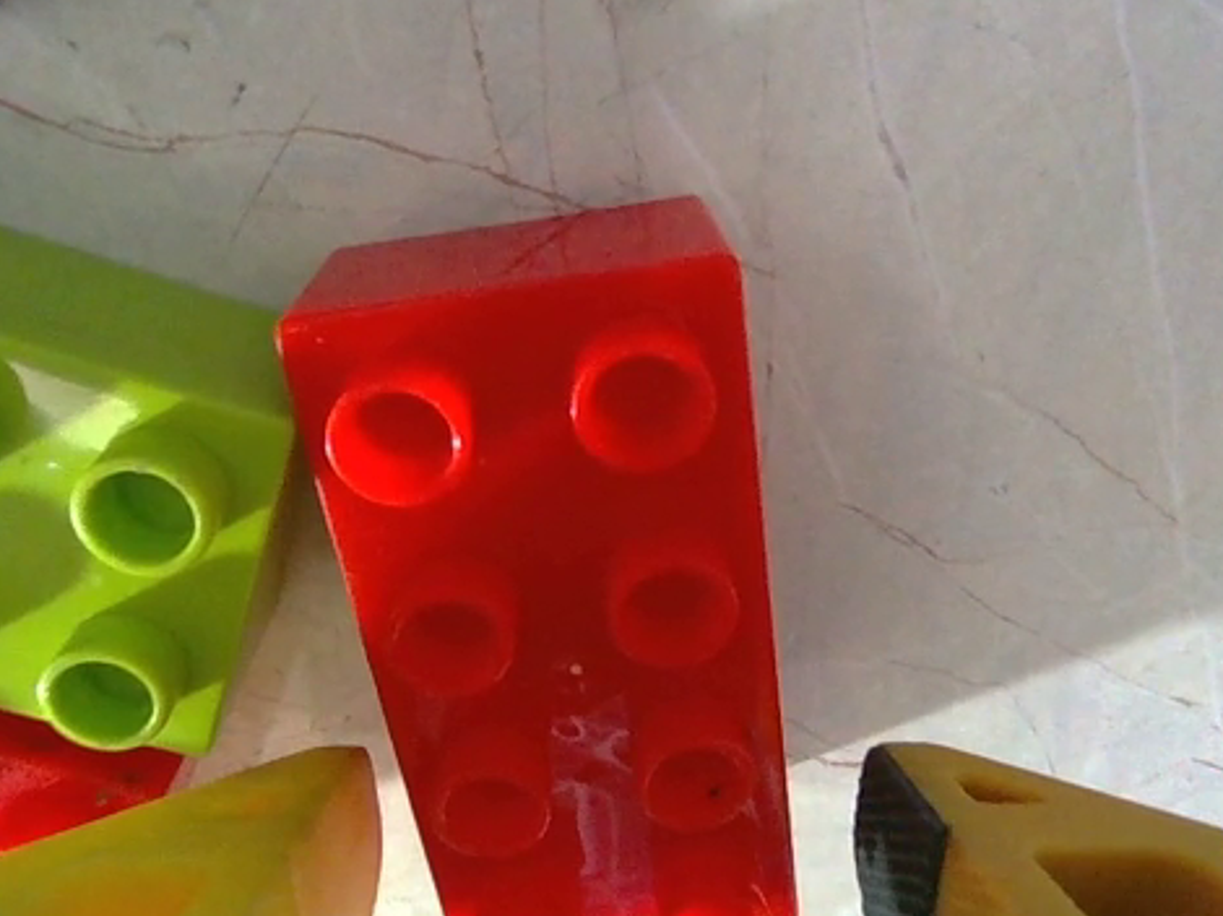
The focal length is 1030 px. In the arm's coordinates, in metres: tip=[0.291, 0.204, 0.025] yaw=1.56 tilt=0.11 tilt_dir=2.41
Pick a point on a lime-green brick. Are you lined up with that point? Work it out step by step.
Lime-green brick: at (22, 532)
Where the gripper would land: (620, 802)
Error right in the image ≈ -0.042 m
Error up in the image ≈ 0.034 m
Image right, in the arm's axes = (cos(yaw), sin(yaw)) = (cos(1.56), sin(1.56)) = (0.011, 1.000)
Image up, in the arm's axes = (-sin(yaw), cos(yaw)) = (-1.000, 0.011)
Move = error right · image right + error up · image up = -0.042 · (0.011, 1.000) + 0.034 · (-1.000, 0.011) = (-0.034, -0.042) m
Goal = tip + move = (0.291, 0.204) + (-0.034, -0.042) = (0.257, 0.162) m
Length of the move = √((-0.034)² + (-0.042)²) = 0.054 m
Lined up (within 0.02 m)? 0.054 ≥ 0.02, so no
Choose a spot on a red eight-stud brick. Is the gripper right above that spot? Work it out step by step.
Red eight-stud brick: at (552, 599)
Where the gripper would land: (620, 802)
Error right in the image ≈ -0.005 m
Error up in the image ≈ 0.027 m
Image right, in the arm's axes = (cos(yaw), sin(yaw)) = (cos(1.56), sin(1.56)) = (0.011, 1.000)
Image up, in the arm's axes = (-sin(yaw), cos(yaw)) = (-1.000, 0.011)
Move = error right · image right + error up · image up = -0.005 · (0.011, 1.000) + 0.027 · (-1.000, 0.011) = (-0.027, -0.005) m
Goal = tip + move = (0.291, 0.204) + (-0.027, -0.005) = (0.264, 0.199) m
Length of the move = √((-0.027)² + (-0.005)²) = 0.027 m
Lined up (within 0.02 m)? 0.027 ≥ 0.02, so no
